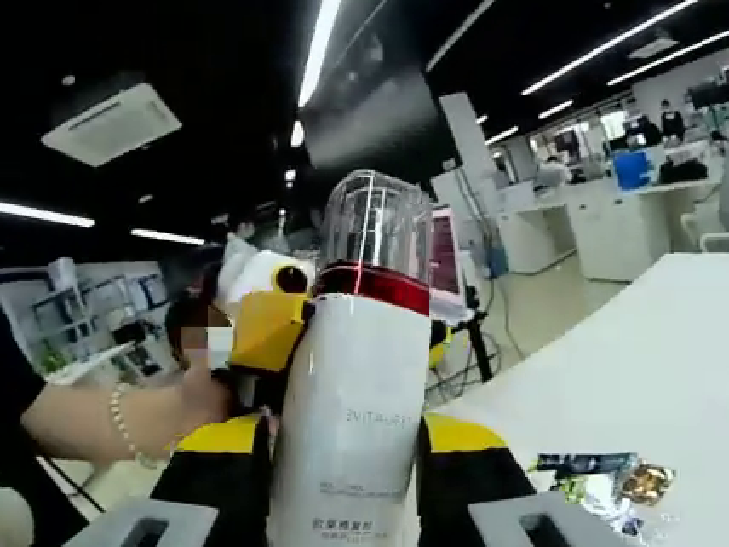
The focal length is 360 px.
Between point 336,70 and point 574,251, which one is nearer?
point 336,70

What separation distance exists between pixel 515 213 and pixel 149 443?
382.7 centimetres

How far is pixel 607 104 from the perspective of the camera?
4.227 m

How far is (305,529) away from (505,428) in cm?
55.1

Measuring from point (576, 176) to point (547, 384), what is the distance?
15.869ft

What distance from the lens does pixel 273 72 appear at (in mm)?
2837

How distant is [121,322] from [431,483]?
6237mm

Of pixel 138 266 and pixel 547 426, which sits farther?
pixel 138 266

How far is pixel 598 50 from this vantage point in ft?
11.997

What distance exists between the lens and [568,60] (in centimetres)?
401.2

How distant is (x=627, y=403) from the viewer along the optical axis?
1.421ft

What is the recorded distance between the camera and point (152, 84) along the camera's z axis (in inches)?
78.91

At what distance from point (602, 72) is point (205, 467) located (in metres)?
6.275

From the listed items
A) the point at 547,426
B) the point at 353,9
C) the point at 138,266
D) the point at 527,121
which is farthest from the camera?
the point at 138,266

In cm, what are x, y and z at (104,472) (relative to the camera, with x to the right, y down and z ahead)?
(-206.9, 166.4, 202.5)

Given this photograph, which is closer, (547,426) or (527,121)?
(547,426)

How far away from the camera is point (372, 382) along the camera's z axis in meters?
0.097

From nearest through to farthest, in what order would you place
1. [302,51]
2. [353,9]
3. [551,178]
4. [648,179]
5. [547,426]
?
[547,426], [648,179], [353,9], [302,51], [551,178]

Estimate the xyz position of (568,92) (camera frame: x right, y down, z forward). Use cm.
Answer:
(325.3, -278.0, 448.9)

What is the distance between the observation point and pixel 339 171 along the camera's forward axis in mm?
928

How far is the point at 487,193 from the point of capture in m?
3.912

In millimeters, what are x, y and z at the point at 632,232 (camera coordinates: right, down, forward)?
(1980, -275, 2100)

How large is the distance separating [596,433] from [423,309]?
1.632 feet
